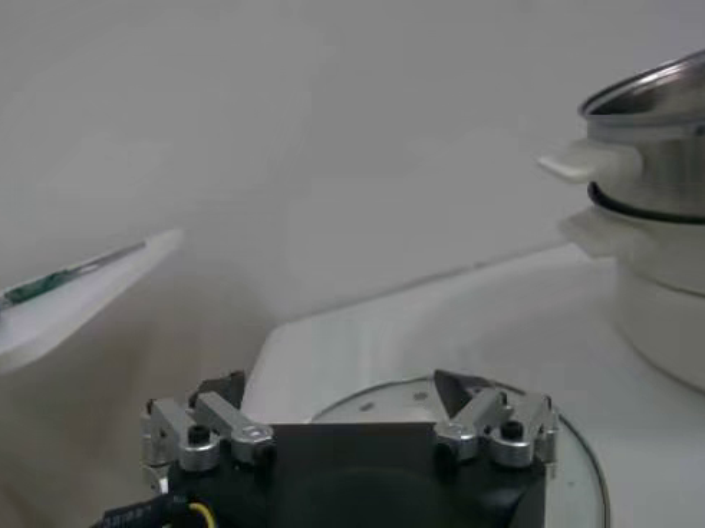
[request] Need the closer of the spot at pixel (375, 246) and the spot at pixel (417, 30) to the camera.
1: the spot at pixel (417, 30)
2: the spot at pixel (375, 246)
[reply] 1
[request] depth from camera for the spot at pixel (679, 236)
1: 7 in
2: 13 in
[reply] 2
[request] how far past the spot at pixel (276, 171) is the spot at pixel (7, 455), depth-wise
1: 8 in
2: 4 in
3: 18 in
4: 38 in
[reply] 1
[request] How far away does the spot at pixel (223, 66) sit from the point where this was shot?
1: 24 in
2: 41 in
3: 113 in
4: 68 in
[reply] 1
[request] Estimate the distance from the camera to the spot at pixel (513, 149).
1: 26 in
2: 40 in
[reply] 1
